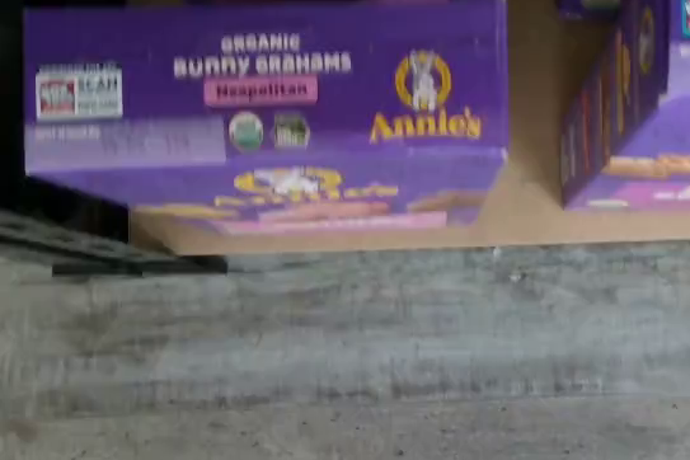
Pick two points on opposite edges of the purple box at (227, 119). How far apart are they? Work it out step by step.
Actual size ≈ 13.4 cm
Edges: (27, 125), (506, 111)
Apparent size = √((506 - 27)² + (125 - 111)²) = 479 px
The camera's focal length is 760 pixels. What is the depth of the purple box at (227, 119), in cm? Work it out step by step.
Distance from the camera = focal length × actual size / apparent size = 760 × 13.4 / 479 = 21.3 cm
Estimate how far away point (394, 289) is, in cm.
48.3
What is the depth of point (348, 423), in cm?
47.6
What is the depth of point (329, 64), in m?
0.214
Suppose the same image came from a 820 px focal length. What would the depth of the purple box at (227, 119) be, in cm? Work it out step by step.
Distance from the camera = focal length × actual size / apparent size = 820 × 13.4 / 479 = 22.9 cm
